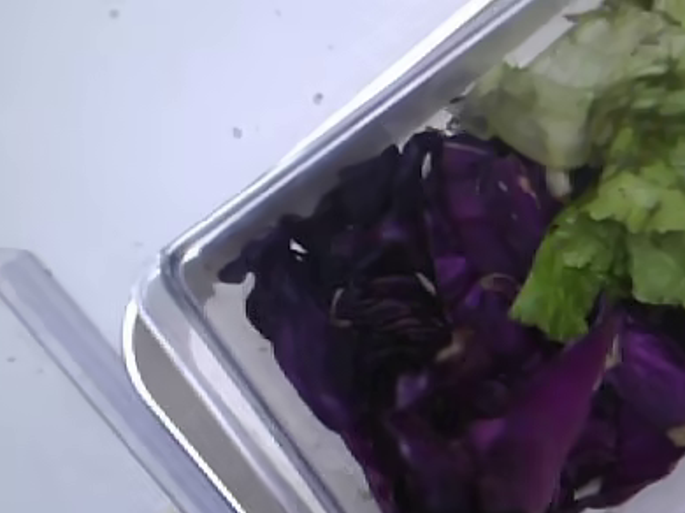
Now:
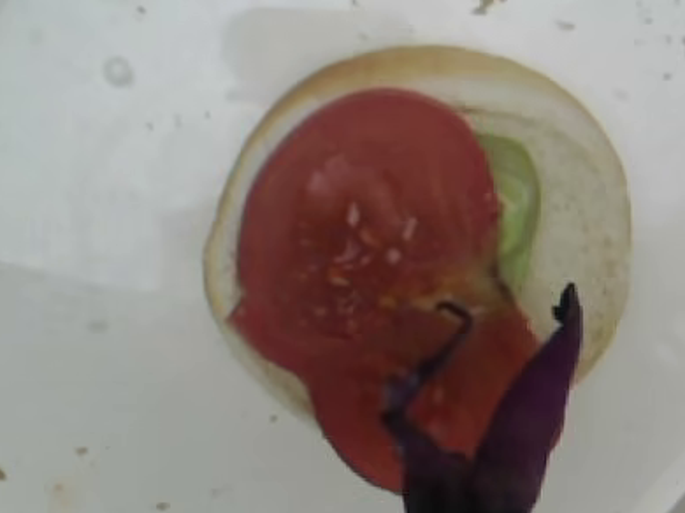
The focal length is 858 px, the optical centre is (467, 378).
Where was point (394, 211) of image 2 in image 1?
out of view
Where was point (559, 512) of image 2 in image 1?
out of view
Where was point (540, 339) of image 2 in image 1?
out of view
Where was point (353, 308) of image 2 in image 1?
out of view
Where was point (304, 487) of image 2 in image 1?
out of view
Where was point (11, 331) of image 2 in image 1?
out of view
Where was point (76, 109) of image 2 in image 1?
out of view
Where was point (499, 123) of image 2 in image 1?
out of view
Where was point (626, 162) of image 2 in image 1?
out of view
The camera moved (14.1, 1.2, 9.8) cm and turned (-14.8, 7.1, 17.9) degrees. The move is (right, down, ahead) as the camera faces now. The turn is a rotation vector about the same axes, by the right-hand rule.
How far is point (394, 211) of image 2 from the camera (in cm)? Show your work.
In image 1: out of view, so can't triangulate
Depth ~ 17.0 cm
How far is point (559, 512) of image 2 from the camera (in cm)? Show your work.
In image 1: out of view, so can't triangulate
Depth ~ 23.3 cm
